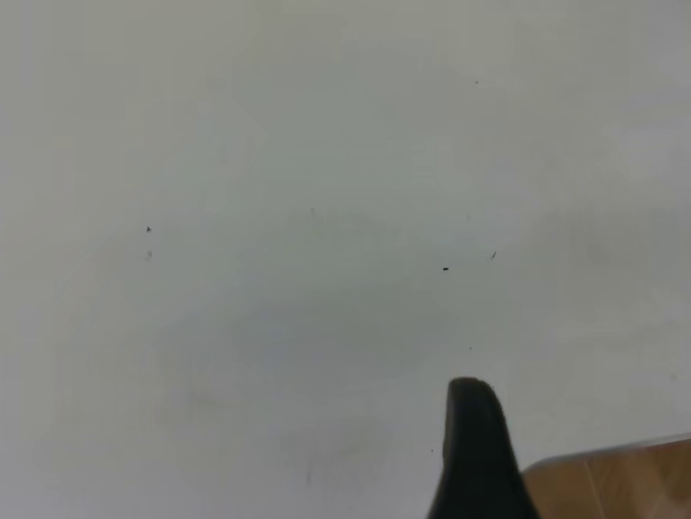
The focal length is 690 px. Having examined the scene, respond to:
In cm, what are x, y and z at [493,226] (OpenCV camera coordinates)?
(10.4, -2.3, 48.3)

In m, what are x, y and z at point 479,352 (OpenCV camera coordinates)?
(0.086, 0.060, 0.440)

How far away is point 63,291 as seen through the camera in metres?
0.464

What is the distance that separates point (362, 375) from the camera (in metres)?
0.433

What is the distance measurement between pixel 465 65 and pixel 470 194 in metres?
0.121

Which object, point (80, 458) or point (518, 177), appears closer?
point (80, 458)

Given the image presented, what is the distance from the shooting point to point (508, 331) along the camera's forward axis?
446 millimetres

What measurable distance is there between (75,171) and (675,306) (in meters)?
0.427

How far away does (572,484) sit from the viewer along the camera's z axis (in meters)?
0.410

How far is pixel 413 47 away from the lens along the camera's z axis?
0.562 meters

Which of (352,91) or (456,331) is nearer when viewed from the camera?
(456,331)

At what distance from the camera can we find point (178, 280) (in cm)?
46.6

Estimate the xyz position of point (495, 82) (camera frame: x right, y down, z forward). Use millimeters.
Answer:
(117, -138, 543)

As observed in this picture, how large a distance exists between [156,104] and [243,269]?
0.163m

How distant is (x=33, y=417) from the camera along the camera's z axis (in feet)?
1.391

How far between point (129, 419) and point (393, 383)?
16.3 cm

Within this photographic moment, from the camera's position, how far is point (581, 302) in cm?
45.5

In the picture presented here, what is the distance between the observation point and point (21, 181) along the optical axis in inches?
19.90

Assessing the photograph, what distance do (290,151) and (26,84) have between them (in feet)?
0.717

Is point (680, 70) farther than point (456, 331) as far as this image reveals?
Yes

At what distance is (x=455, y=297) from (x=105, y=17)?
375 millimetres
